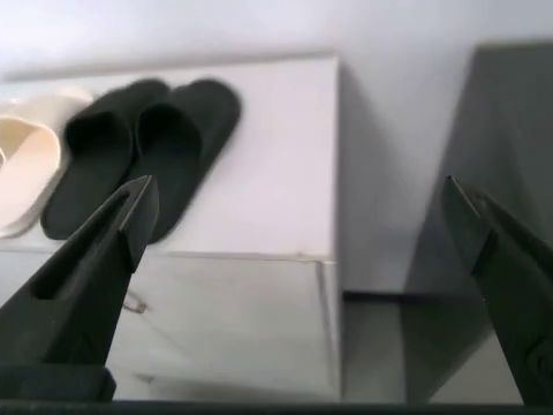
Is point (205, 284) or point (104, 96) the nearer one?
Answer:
point (205, 284)
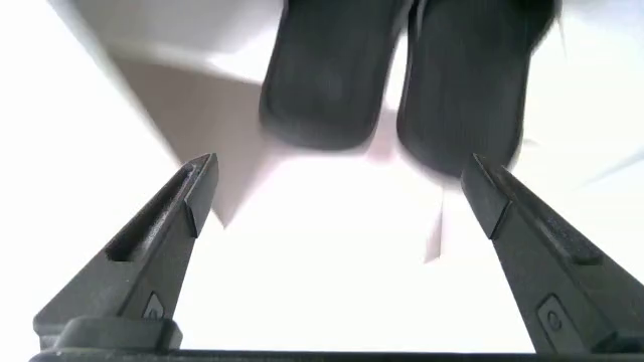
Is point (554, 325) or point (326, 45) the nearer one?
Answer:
point (554, 325)
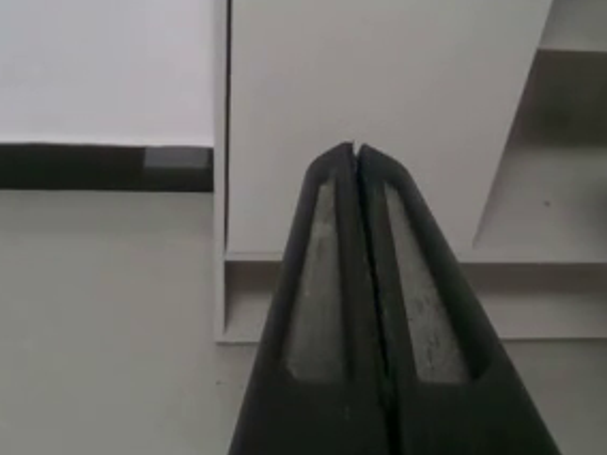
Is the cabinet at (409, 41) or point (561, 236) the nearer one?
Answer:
the cabinet at (409, 41)
